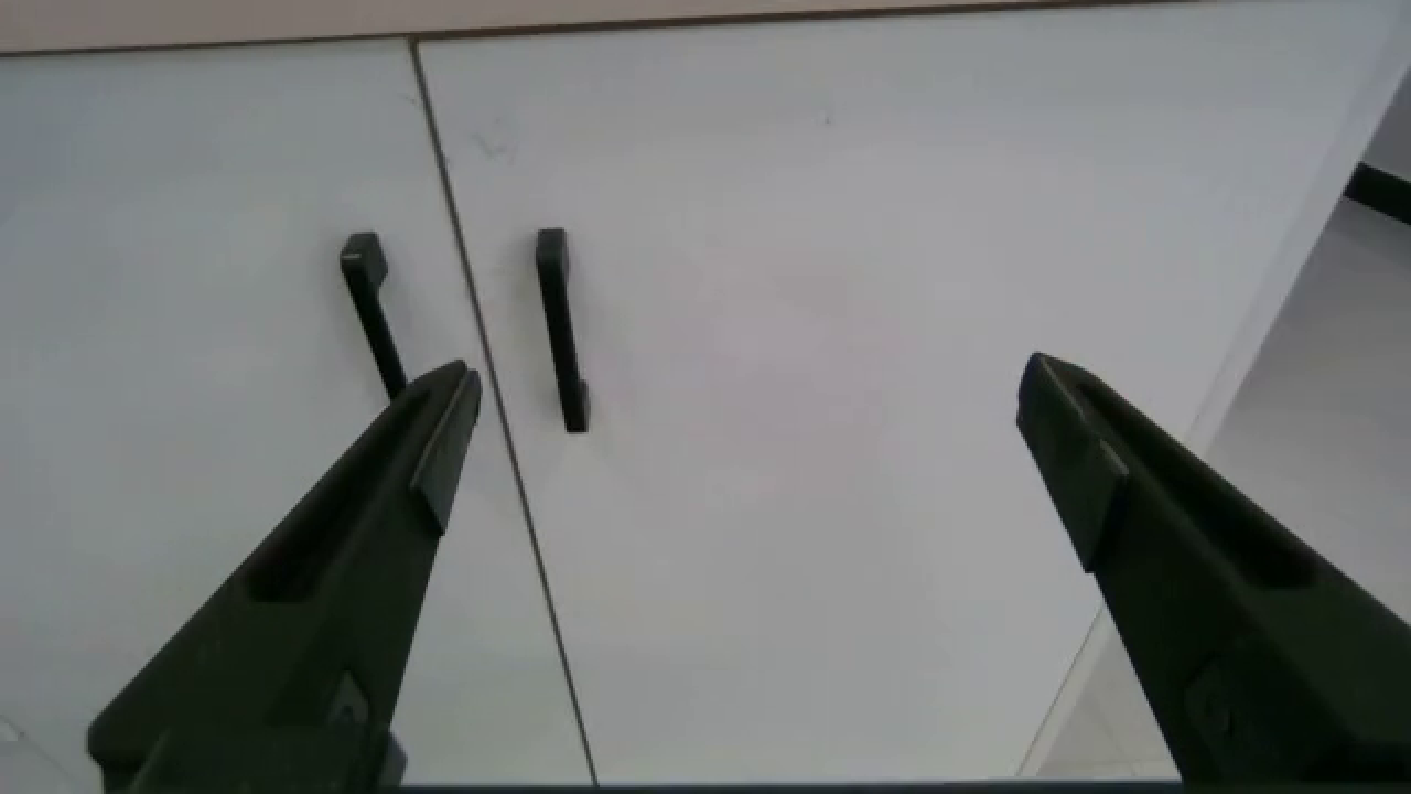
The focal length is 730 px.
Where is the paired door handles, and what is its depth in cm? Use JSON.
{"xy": [561, 331], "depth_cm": 31.5}
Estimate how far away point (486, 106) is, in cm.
28.2
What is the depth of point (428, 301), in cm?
33.9
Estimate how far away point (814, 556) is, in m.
0.44
